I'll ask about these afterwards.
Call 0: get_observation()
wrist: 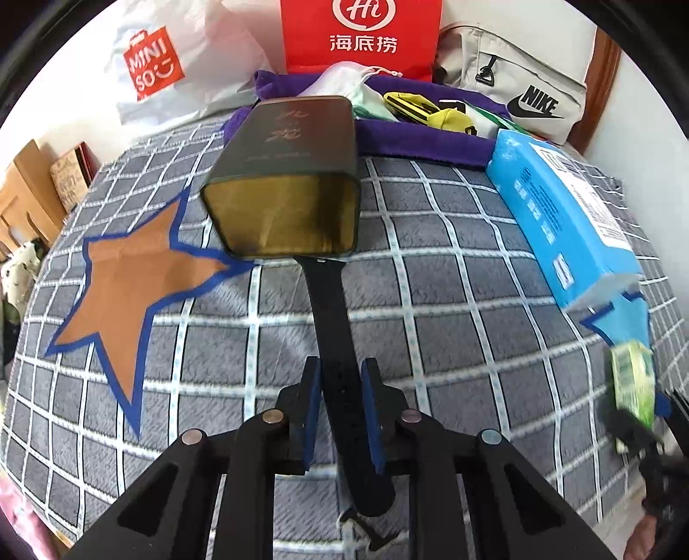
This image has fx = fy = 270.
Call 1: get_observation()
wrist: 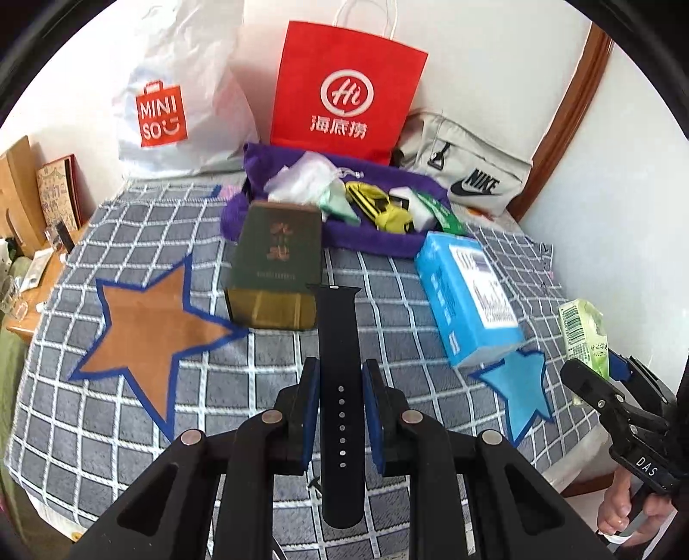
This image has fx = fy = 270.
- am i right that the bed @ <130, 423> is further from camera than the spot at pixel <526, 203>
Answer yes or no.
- no
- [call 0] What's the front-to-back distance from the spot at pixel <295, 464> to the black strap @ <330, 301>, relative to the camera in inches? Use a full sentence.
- The distance from the camera to the black strap @ <330, 301> exceeds that to the spot at pixel <295, 464> by 3.1 inches.
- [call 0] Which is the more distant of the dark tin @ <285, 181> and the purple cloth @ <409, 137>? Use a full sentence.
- From the camera's viewpoint, the farther of the dark tin @ <285, 181> and the purple cloth @ <409, 137> is the purple cloth.
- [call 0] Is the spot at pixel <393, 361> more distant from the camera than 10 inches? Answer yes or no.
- no
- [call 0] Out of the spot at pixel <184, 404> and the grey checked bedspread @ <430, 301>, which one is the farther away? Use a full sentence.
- Between the spot at pixel <184, 404> and the grey checked bedspread @ <430, 301>, the one lying at greater depth is the grey checked bedspread @ <430, 301>.
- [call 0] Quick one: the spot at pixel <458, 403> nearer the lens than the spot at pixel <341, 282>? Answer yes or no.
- yes
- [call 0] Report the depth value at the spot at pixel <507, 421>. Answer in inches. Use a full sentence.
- Looking through the camera, the spot at pixel <507, 421> is about 4.3 inches away.
